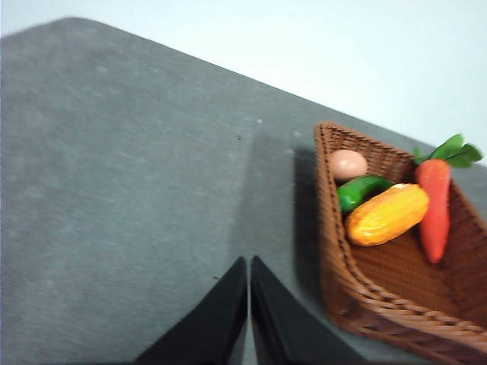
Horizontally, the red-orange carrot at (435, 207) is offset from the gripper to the right.
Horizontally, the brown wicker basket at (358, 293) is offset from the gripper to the right.
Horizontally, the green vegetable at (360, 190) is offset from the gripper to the right.
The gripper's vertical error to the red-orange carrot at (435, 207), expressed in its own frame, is 9.6 cm down.
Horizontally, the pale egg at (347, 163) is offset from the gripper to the right.
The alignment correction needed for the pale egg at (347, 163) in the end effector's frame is 12.1 cm to the right and 5.7 cm down.
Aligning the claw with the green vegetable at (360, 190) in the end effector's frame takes 12.5 cm to the right and 7.5 cm down.
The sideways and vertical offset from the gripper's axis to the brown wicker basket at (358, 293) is 7.0 cm to the right and 7.4 cm down.
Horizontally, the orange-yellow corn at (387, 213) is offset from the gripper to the right.
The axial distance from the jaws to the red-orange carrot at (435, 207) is 26.2 cm.
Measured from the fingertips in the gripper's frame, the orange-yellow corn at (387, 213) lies 13.6 cm to the right, 7.8 cm down and 20.7 cm forward.
